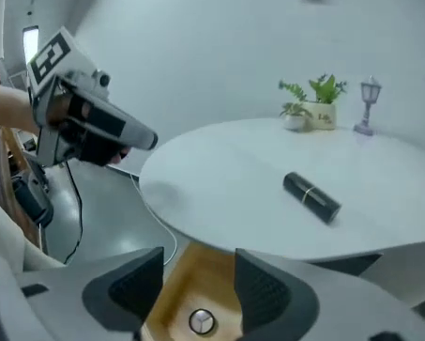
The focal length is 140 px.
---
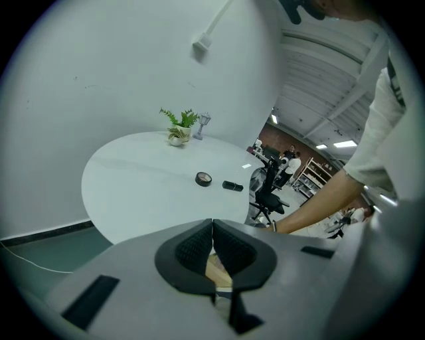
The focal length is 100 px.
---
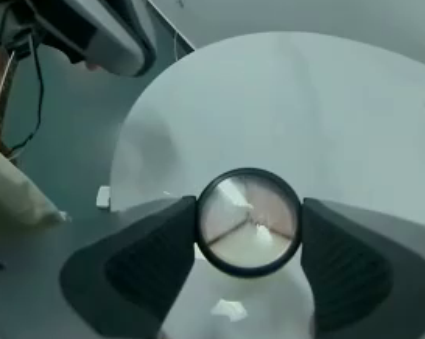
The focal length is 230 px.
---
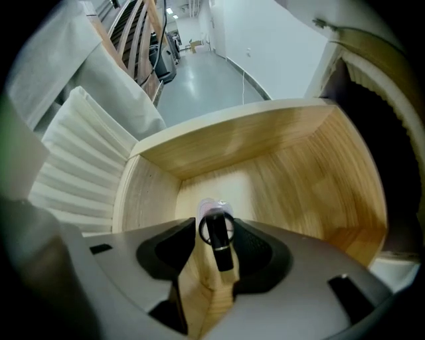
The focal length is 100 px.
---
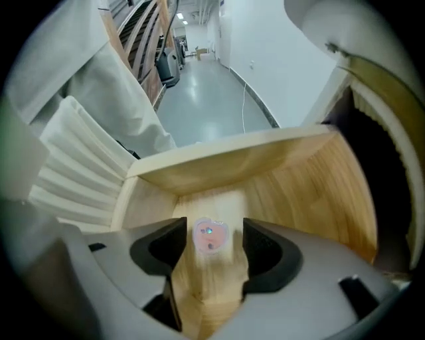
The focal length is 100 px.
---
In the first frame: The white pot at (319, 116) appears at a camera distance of 372 millimetres.
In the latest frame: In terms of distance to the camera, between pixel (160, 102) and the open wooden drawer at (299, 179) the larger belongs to pixel (160, 102).
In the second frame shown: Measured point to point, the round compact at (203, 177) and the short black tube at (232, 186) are 105 millimetres apart.
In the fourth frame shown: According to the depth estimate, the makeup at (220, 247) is 86 millimetres from the camera.
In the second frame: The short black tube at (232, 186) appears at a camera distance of 328 millimetres.
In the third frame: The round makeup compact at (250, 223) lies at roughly 109 millimetres from the camera.
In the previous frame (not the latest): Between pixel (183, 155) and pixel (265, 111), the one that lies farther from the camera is pixel (183, 155).
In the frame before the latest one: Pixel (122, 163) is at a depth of 78 millimetres.
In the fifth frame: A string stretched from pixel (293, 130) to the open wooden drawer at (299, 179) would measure 125 millimetres.
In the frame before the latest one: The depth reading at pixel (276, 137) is 128 millimetres.
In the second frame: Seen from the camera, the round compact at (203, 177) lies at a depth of 297 millimetres.
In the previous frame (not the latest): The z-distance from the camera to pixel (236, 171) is 168 millimetres.
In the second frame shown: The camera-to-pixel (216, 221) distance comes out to 101 millimetres.
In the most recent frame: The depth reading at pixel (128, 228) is 68 millimetres.
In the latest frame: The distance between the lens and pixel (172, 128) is 1033 millimetres.
